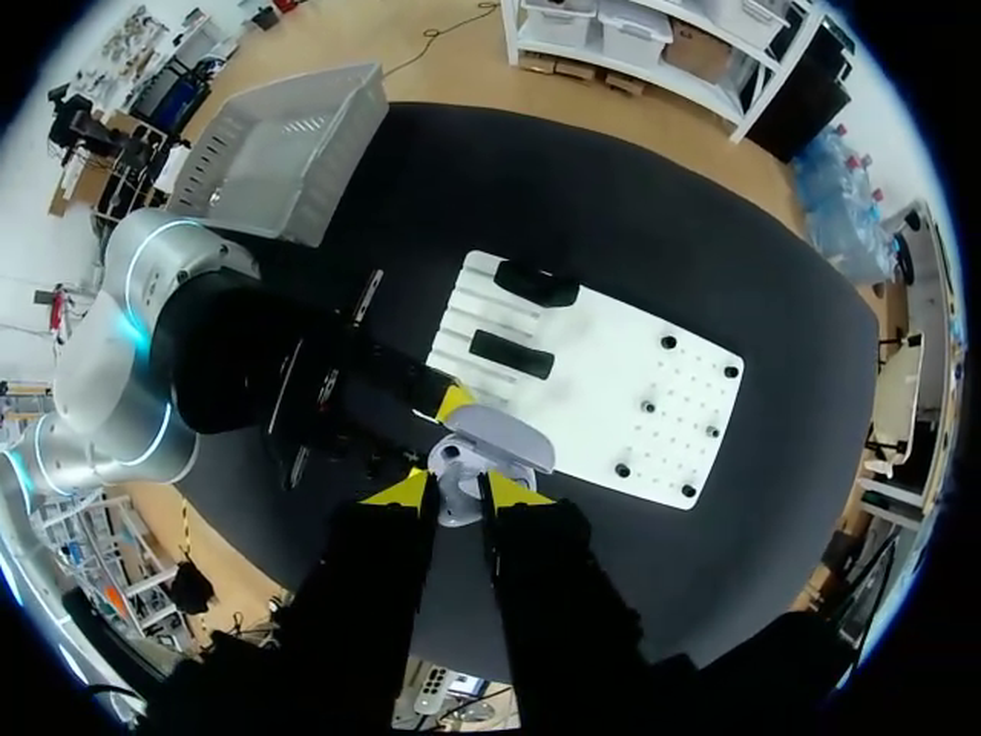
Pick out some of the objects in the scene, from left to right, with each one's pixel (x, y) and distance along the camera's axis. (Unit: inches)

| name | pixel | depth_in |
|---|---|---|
| gray plastic basket | [278, 158] | 13.6 |
| white pegboard tray | [635, 402] | 10.1 |

